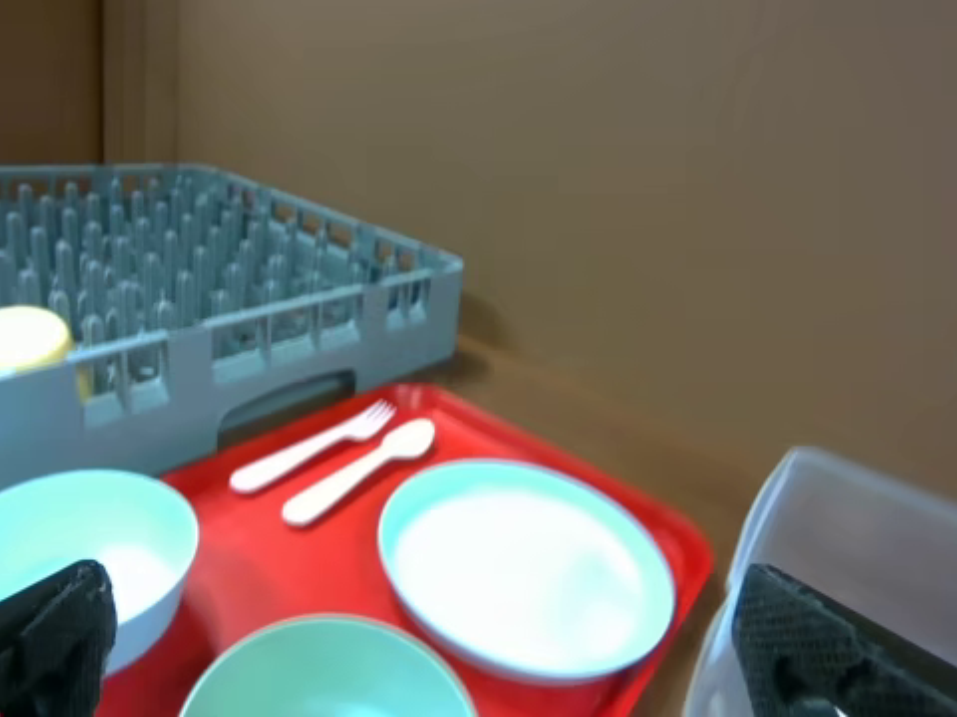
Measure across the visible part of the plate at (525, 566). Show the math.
Real size ~ 18.2 cm
Opposite edges: (386, 502), (661, 640)
Apparent size = sqrt((661 - 386)**2 + (640 - 502)**2) = 308 px
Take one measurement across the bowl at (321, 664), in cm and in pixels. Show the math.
Real size ~ 9.9 cm
Opposite edges: (212, 666), (447, 666)
Apparent size = 447 - 212 = 235 px
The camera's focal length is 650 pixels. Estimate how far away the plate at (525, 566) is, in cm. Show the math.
Depth = focal length * real size / apparent size = 650 * 18.2 / 308 = 38.4 cm
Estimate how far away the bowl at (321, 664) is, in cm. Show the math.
Depth = focal length * real size / apparent size = 650 * 9.9 / 235 = 27.4 cm
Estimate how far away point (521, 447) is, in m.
0.536
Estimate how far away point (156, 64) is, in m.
0.967
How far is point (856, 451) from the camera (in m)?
0.546
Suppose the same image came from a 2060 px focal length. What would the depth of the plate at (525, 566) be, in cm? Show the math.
Depth = focal length * real size / apparent size = 2060 * 18.2 / 308 = 121.7 cm
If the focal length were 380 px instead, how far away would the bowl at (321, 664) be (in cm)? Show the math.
Depth = focal length * real size / apparent size = 380 * 9.9 / 235 = 16.0 cm
